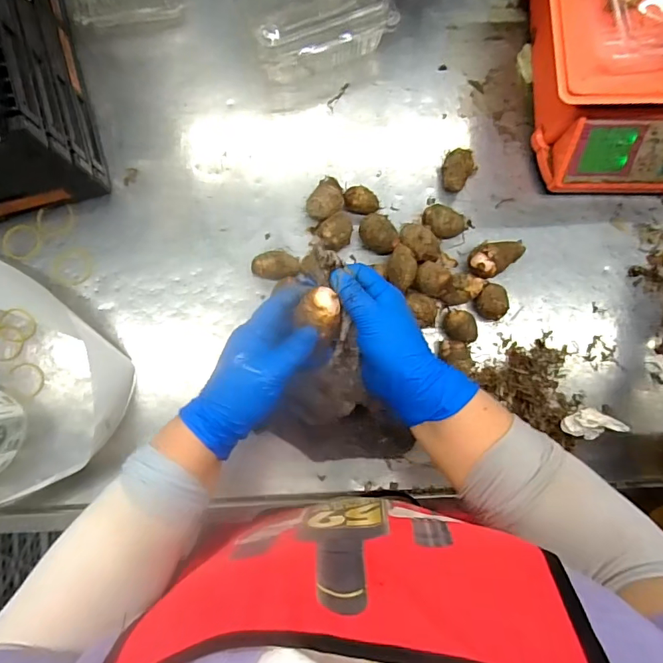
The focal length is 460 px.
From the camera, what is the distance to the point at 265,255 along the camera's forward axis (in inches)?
20.87

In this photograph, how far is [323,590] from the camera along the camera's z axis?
22.2 cm

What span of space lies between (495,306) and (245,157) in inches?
13.89

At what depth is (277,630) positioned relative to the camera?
202 mm

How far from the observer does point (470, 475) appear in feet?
1.172

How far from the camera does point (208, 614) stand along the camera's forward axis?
8.42 inches

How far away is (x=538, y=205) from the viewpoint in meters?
0.578

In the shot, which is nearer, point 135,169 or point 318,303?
point 318,303

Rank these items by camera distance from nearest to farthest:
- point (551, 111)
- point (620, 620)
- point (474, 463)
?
point (620, 620) → point (474, 463) → point (551, 111)

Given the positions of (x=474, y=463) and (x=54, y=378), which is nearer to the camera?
(x=474, y=463)

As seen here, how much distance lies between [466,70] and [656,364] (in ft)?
1.437

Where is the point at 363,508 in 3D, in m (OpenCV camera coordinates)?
(0.023, 0.129, 0.335)

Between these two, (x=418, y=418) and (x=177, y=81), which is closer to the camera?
(x=418, y=418)

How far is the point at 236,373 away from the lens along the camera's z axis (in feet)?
1.174

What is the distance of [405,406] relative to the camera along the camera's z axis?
378 mm

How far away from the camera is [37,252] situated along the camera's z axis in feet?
1.821

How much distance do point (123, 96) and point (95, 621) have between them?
22.46 inches

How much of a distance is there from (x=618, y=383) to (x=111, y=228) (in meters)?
0.647

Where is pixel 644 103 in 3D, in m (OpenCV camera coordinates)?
(0.320, -0.233, 0.469)

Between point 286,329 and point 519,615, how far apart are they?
243 millimetres

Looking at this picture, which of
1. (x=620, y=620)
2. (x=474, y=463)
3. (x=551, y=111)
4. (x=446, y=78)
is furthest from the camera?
(x=446, y=78)

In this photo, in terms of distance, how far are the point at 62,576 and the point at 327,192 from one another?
0.434 meters

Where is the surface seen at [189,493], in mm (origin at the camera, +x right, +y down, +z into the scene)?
(-109, 124, 350)
